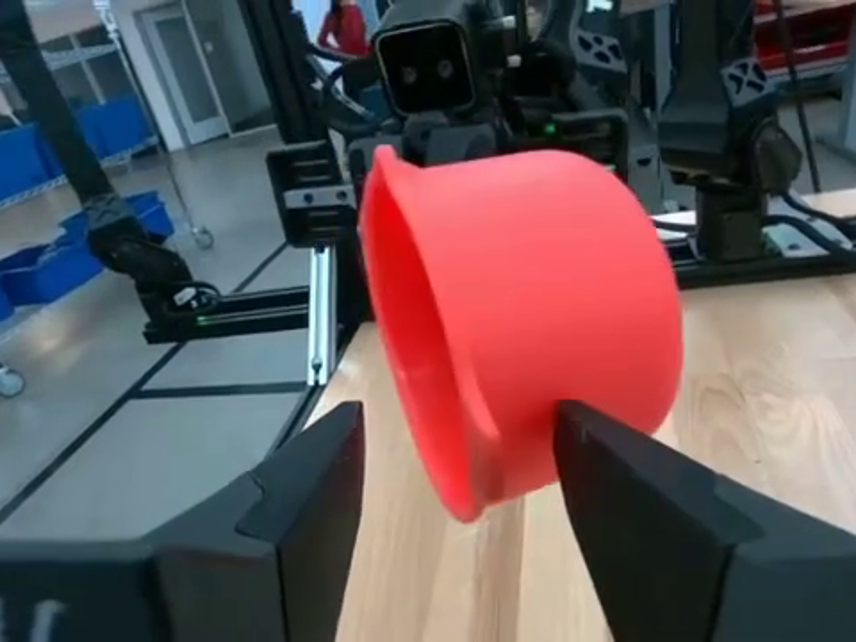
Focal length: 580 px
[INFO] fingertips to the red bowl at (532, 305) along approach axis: 10 mm
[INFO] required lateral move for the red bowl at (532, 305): Right
